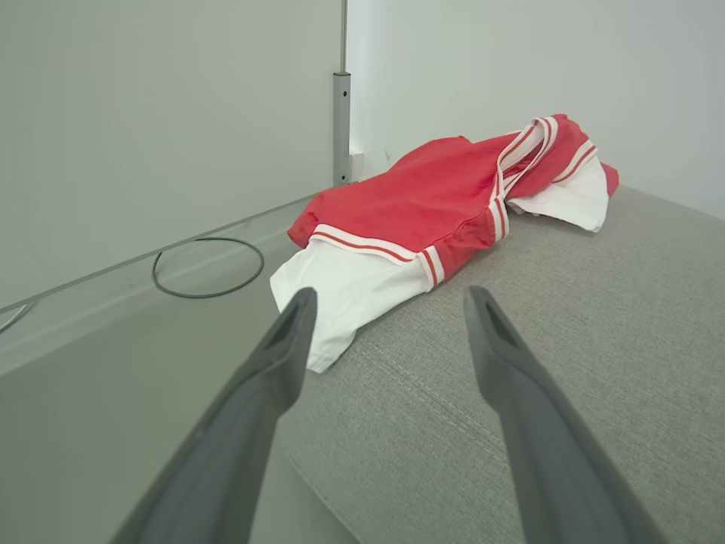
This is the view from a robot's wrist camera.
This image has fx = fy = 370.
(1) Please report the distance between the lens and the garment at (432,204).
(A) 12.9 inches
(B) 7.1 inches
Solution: A
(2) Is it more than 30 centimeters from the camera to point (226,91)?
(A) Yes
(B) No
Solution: A
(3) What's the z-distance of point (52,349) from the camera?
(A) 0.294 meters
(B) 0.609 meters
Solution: B
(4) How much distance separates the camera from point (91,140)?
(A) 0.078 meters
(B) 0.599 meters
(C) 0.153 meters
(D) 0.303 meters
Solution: B
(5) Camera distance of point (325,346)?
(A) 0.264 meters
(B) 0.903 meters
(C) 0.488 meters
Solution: A
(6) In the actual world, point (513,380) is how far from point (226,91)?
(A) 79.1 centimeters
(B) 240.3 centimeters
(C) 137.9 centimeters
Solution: A
